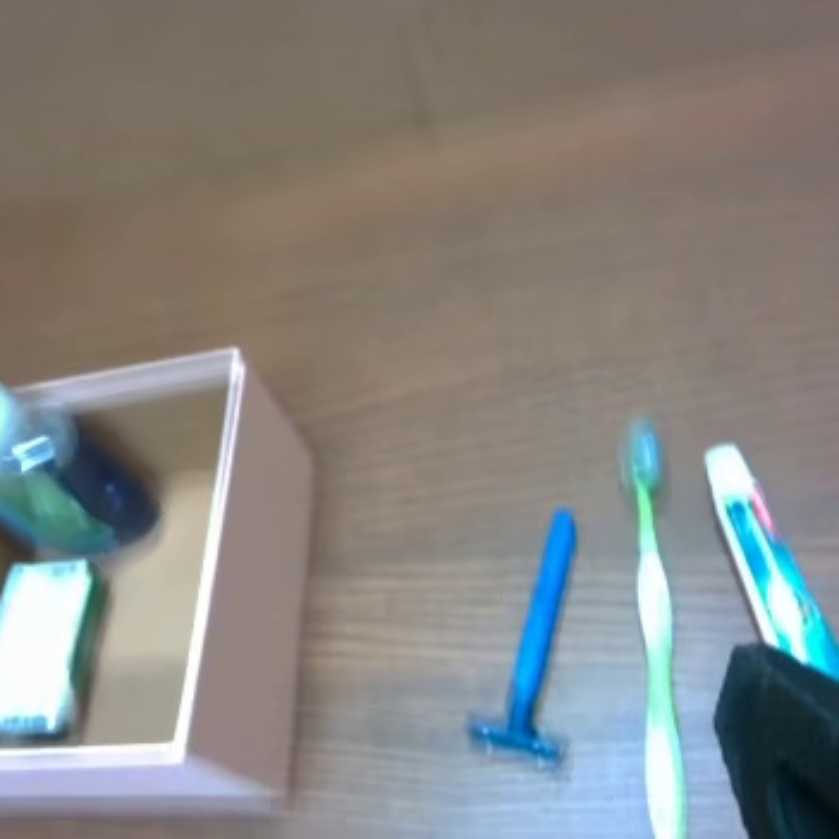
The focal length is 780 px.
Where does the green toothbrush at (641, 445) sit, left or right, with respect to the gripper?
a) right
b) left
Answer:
a)
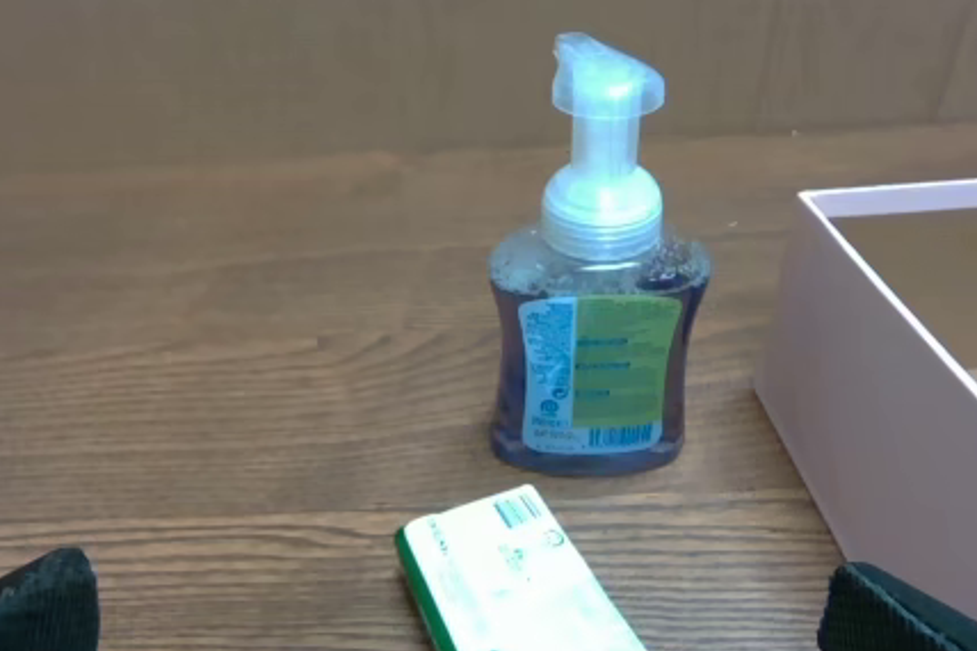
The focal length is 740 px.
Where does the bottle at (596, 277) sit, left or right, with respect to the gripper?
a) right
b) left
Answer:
a)
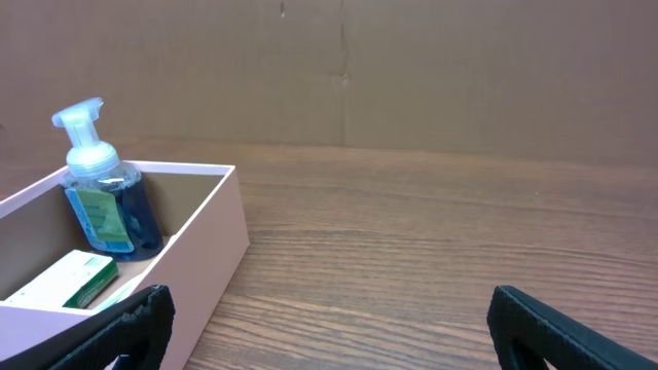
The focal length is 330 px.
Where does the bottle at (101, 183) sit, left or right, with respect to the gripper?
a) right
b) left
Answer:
b)
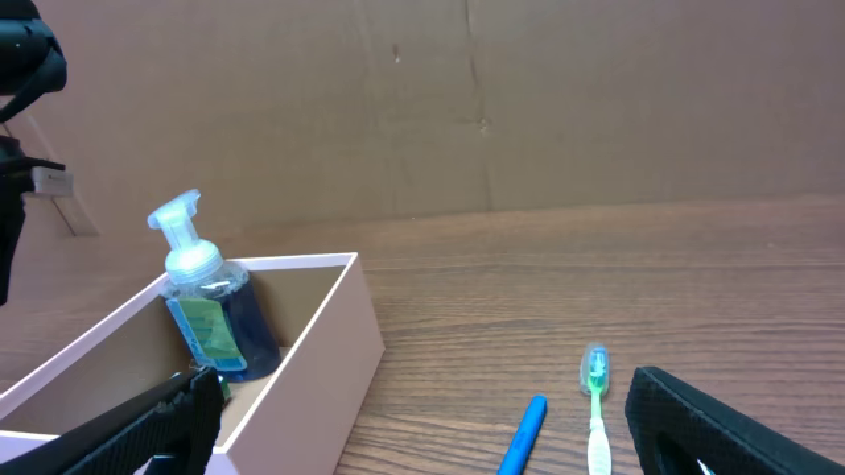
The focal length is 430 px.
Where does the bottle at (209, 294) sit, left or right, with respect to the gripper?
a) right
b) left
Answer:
b)
